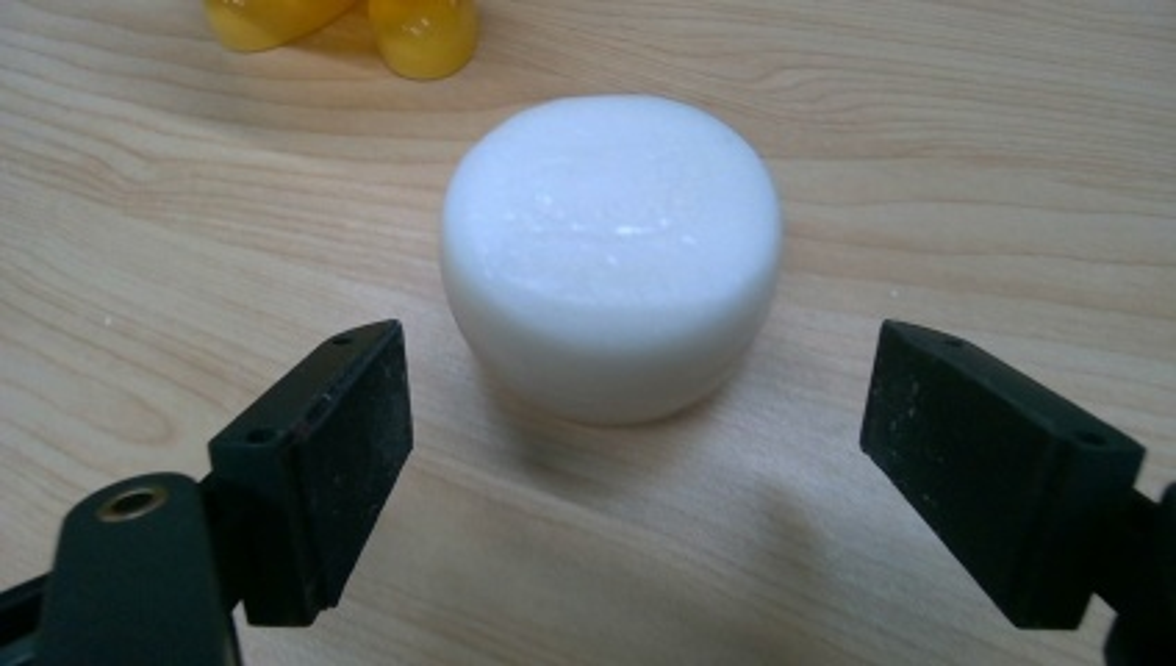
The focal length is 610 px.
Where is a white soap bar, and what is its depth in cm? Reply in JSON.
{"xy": [614, 228], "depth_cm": 10.4}
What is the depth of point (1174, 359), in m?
0.13
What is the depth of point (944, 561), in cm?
11.1
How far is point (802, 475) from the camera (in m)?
0.12
